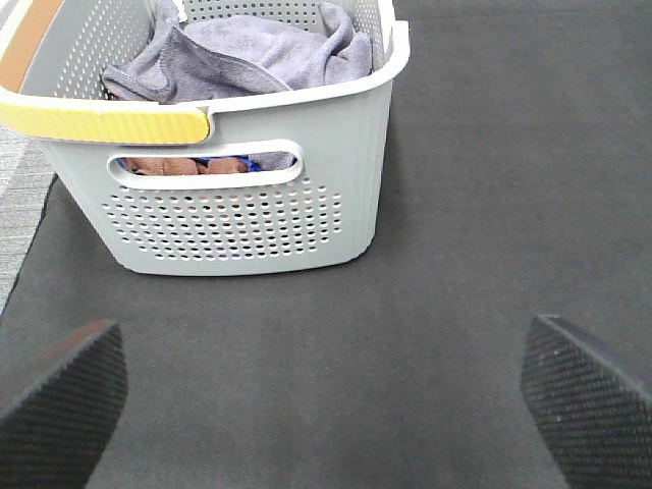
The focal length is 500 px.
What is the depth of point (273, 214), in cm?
36.1
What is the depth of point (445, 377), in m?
0.370
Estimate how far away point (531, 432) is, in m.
0.343
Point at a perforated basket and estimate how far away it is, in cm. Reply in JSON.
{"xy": [307, 214], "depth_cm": 36.7}
